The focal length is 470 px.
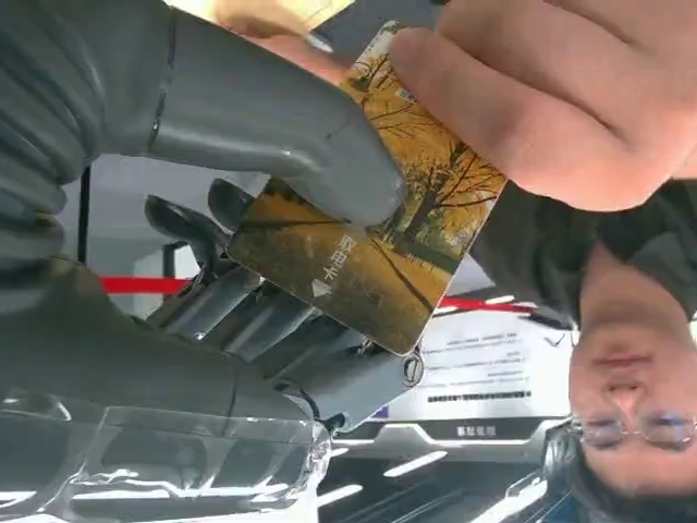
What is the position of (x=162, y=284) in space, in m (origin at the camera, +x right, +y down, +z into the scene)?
(-0.546, 0.070, 1.442)

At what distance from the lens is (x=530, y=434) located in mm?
6485

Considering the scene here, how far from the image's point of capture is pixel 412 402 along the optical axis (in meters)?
7.99

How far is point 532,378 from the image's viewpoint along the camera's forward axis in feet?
21.83

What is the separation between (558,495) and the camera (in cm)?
442.7

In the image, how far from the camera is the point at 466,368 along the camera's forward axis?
738.3 cm

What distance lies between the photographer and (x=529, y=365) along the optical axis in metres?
6.70

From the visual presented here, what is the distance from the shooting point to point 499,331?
7.09 meters

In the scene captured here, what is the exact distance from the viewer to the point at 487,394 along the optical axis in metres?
7.08

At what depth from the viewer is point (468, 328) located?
7465 mm

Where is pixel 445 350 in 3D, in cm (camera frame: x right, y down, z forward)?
(162.7, 147.4, 771.3)
